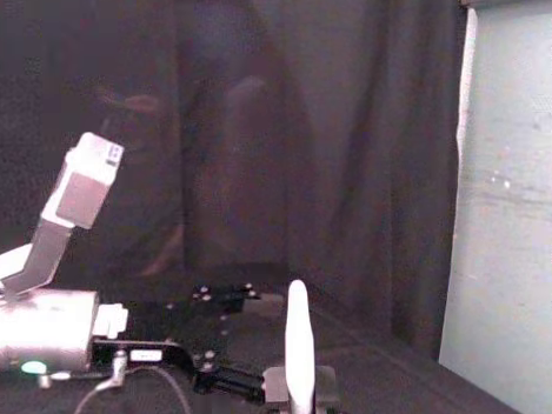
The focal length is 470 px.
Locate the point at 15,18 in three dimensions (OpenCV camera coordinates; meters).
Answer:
(-0.374, -0.272, 0.655)

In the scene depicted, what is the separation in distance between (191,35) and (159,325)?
1.773 ft

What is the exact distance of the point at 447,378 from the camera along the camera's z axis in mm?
520

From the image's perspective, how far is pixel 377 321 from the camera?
929 mm

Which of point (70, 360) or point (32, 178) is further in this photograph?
point (32, 178)

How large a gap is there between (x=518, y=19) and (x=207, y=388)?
0.751 m

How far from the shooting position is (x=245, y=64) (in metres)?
0.790

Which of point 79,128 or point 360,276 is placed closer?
point 79,128

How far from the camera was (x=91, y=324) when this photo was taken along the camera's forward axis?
1.076ft

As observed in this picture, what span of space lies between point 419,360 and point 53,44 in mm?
669

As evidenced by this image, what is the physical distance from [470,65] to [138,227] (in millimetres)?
653

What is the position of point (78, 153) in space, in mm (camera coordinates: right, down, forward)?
(-112, -30, 260)

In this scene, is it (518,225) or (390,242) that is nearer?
(518,225)

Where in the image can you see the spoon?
[297, 351]

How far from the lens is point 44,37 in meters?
0.671

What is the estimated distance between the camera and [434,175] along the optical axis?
2.785ft

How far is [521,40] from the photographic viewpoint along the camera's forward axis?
29.61 inches

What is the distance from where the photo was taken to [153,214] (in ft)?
2.616
